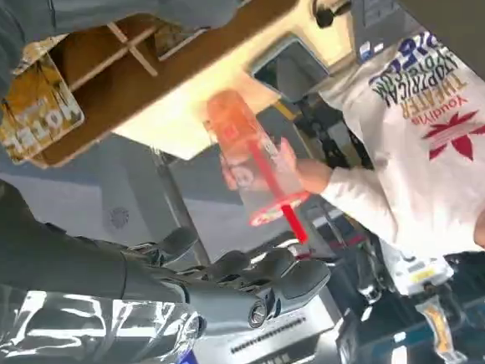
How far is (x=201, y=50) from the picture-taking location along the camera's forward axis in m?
0.216

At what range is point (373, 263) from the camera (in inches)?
80.69

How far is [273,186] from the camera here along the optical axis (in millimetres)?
452

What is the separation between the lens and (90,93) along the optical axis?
0.237 meters

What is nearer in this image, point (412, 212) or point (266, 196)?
point (266, 196)

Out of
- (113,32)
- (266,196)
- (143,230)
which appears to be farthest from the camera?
(143,230)

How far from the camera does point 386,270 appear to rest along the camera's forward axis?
2.011 meters

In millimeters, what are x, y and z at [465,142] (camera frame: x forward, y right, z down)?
(754, 466, -84)

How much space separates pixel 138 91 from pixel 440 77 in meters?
0.766

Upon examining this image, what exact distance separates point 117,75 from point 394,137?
0.723m

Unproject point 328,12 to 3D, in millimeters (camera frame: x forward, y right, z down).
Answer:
(441, 104, -207)

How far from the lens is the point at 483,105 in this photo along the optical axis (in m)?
0.747

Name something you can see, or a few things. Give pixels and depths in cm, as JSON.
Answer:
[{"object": "yellow card", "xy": [36, 118], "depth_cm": 21.5}]

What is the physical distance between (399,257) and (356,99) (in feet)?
4.178

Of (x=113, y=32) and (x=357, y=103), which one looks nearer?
(x=113, y=32)

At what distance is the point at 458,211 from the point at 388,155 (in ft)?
0.604

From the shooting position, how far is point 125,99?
0.747ft

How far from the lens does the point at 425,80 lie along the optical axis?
2.620 feet
